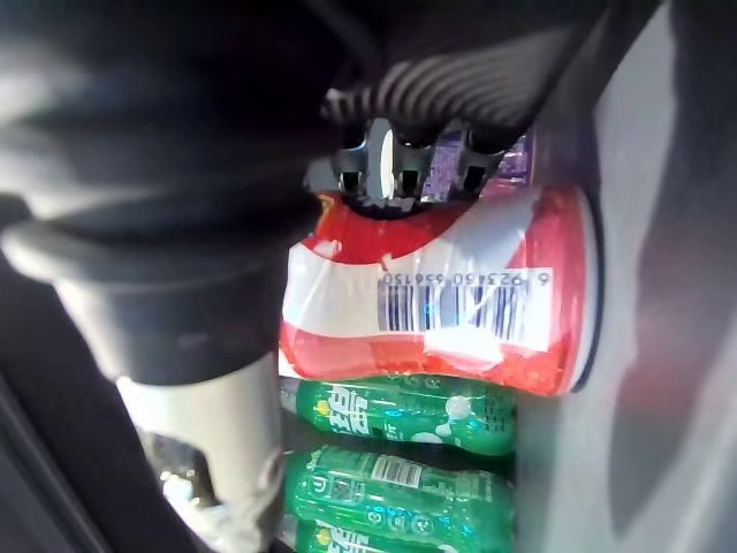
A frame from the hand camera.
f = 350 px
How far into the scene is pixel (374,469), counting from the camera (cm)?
24.2 cm.
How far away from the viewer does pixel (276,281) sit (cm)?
7.3 cm.
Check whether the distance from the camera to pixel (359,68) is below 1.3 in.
No.
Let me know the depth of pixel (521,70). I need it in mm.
74 mm.
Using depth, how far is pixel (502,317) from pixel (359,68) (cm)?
7.3 cm.
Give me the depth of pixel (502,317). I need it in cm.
10.0 cm.
